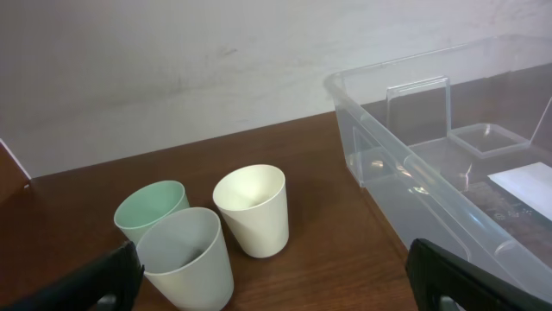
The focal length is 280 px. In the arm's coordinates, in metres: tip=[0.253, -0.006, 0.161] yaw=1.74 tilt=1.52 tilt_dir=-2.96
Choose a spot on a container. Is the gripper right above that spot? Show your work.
Container: at (443, 112)
Where the gripper would land: below the picture
Gap right in the picture ≈ 0.228 m
Gap up in the picture ≈ 0.326 m
Picture right, in the arm's axes = (cos(yaw), sin(yaw)) = (cos(1.74), sin(1.74)) = (-0.168, 0.986)
Picture up, in the arm's axes = (-sin(yaw), cos(yaw)) = (-0.986, -0.168)
Move = gap right * picture right + gap up * picture up = 0.228 * (-0.168, 0.986) + 0.326 * (-0.986, -0.168) = (-0.360, 0.170) m
Goal = tip + move = (0.253, -0.006) + (-0.360, 0.170) = (-0.107, 0.164) m
Distance to move = sqrt((-0.360)^2 + 0.170^2) = 0.398 m
Lined up (within 0.02 m)? 0.398 >= 0.02, so no
